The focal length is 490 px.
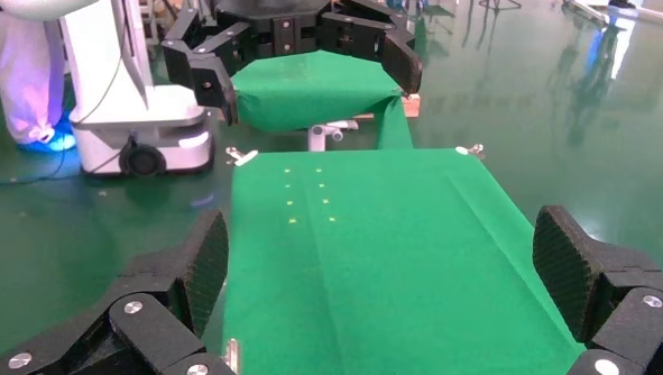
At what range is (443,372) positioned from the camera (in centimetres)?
61.4

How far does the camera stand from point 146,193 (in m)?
1.789

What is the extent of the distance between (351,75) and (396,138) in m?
0.240

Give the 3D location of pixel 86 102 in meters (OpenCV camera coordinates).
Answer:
(-0.819, -0.284, 1.672)

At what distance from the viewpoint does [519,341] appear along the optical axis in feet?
2.133

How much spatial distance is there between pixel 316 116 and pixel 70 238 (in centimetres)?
88.6

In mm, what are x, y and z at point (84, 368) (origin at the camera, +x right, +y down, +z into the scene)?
(-46, 34, 93)

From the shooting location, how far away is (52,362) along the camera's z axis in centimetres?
9.0

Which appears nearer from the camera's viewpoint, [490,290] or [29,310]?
[490,290]

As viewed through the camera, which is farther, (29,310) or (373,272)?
(29,310)

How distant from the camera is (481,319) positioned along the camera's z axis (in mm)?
684

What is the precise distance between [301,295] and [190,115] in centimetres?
126.3

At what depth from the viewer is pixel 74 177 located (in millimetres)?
1876

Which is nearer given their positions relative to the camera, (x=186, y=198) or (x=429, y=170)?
(x=429, y=170)

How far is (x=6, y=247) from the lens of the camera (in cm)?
155.5

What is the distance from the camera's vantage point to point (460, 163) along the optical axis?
1.048 meters

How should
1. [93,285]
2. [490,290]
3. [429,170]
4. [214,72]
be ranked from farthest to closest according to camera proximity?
[93,285], [429,170], [490,290], [214,72]

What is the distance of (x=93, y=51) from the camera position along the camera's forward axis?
1.603m

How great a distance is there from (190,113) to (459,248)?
1.298 meters

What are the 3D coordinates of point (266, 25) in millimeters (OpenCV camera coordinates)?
(-38, -97, 295)

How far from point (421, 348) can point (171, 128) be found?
56.45 inches

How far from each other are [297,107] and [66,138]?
1.212m

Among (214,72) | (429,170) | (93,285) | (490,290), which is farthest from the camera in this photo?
(93,285)
